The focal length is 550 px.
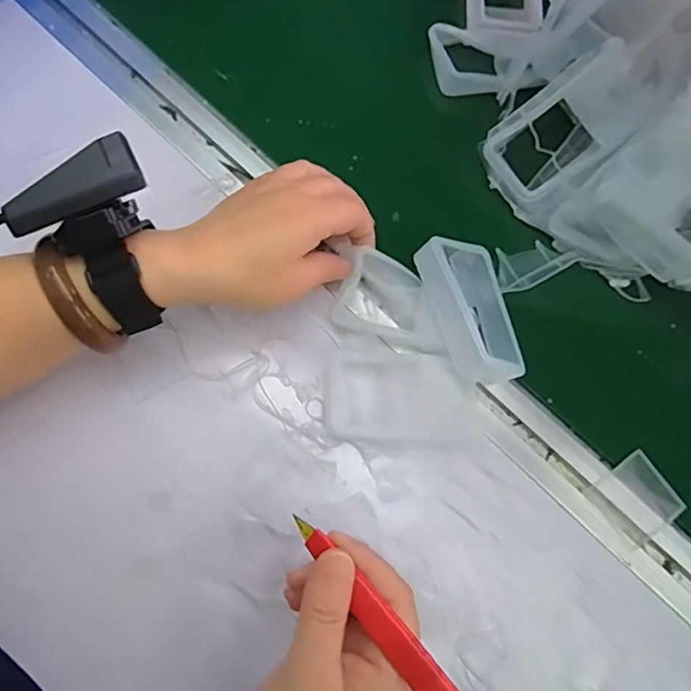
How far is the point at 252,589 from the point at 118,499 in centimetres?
9.8

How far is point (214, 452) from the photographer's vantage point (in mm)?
338

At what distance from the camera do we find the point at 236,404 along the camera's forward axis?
350 mm

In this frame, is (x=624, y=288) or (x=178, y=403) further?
(x=624, y=288)

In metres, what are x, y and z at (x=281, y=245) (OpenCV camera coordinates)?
(-0.037, -0.054, 0.301)

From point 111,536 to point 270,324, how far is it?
0.166 metres

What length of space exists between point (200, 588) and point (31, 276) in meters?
0.201

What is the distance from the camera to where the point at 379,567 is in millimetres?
254

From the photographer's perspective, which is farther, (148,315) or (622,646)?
(622,646)

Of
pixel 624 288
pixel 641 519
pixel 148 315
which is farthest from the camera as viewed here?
pixel 624 288

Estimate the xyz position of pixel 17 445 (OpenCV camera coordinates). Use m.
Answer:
(-0.204, 0.062, 0.315)

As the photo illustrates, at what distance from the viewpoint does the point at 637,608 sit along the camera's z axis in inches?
14.03

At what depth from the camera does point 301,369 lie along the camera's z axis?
362 millimetres

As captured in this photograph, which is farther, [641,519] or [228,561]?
[641,519]

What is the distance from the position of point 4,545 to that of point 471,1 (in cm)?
52.7

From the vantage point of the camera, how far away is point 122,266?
272mm

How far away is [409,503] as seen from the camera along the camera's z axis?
1.141ft

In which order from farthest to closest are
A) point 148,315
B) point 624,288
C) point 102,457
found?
point 624,288 > point 102,457 > point 148,315

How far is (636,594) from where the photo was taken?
1.180 ft

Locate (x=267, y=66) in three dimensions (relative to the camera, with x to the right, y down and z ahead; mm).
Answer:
(-168, -564, 1125)

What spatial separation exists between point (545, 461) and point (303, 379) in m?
0.167

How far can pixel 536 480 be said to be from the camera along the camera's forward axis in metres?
0.369

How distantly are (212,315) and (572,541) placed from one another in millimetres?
267
